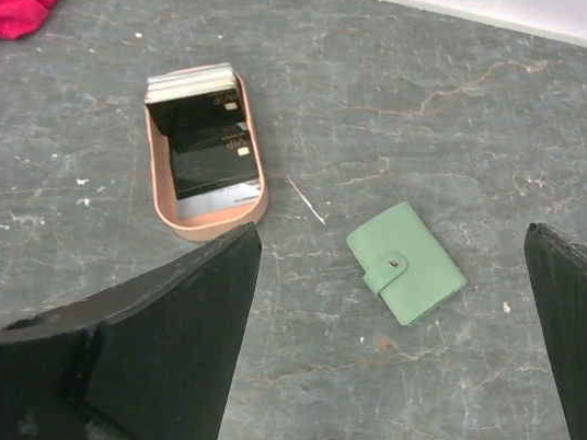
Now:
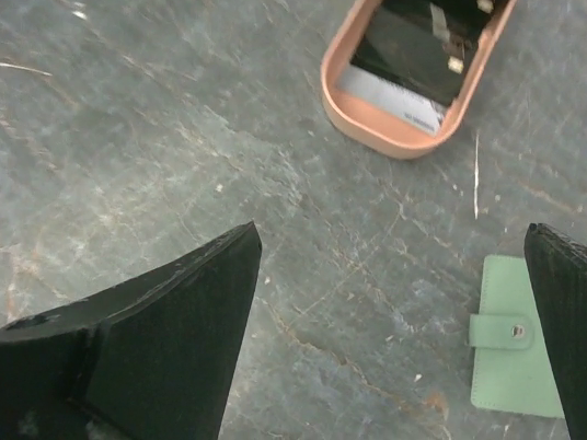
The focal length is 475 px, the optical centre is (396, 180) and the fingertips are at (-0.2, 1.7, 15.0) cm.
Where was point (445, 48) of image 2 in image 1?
[230, 147]
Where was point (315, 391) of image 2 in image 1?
[306, 399]
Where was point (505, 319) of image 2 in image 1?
[383, 262]
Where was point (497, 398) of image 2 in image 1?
[412, 309]
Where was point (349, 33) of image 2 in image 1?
[160, 182]
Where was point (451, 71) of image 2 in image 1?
[244, 156]
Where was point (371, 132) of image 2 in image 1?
[220, 223]
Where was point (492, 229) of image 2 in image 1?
[339, 222]
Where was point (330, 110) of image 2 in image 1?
[185, 233]
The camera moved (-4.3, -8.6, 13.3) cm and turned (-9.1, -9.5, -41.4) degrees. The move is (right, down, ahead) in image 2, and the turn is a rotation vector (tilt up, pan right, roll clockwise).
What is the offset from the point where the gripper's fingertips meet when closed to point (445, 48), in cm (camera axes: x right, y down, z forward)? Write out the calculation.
In image 1: (230, 147)
Lens distortion: small
With the camera's turn undone = (230, 147) rotated by (9.1, 9.5, 41.4) degrees = (392, 2)
Shift in x = 392 - 445 = -53 px
Pixels from centre = 392 - 396 = -4 px
Depth = (focal length × move right - pixels from centre × move ahead) / shift = (475 × (-4.3) - (-4) × 13.3) / (-53) = (-2042.5 - (-53.2)) / (-53) = -1989.3 / (-53) = 37.5 cm
Right of the camera = (x - centre x) × depth / focal length = (445 - 396) × 37.5 / 475 = 3.9 cm
Down from the camera = (y - centre y) × depth / focal length = (48 - 180) × 37.5 / 475 = -10.4 cm
Offset = (right, down, depth) - fingertips = (3.9, -10.4, 37.5) - (-0.2, 1.7, 15.0) = (4.1, -12.1, 22.5) cm
Would closing now pinch that exact spot? no
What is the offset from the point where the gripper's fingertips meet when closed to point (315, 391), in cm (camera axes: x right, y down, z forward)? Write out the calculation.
In image 1: (306, 399)
Lens distortion: small
With the camera's turn undone = (306, 399) rotated by (9.1, 9.5, 41.4) degrees = (295, 236)
Shift in y = 236 - 391 = -155 px
Pixels from centre = 236 - 180 = 56 px
Depth = (focal length × move down - pixels from centre × move ahead) / shift = (475 × (-8.6) - 56 × 13.3) / (-155) = (-4085 - 744.8) / (-155) = -4829.8 / (-155) = 31.2 cm
Right of the camera = (x - centre x) × depth / focal length = (315 - 396) × 31.2 / 475 = -5.3 cm
Down from the camera = (y - centre y) × depth / focal length = (391 - 180) × 31.2 / 475 = 13.9 cm
Offset = (right, down, depth) - fingertips = (-5.3, 13.9, 31.2) - (-0.2, 1.7, 15.0) = (-5.1, 12.2, 16.2) cm
Would closing now pinch that exact spot? no
